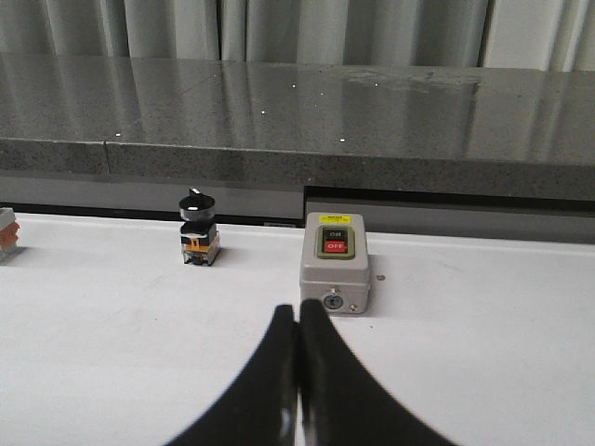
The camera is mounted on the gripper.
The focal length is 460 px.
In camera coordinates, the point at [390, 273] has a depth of 45.6 centimeters.
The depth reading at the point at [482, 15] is 98.8 centimeters.
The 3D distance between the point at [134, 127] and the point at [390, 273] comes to 35.1 centimeters.
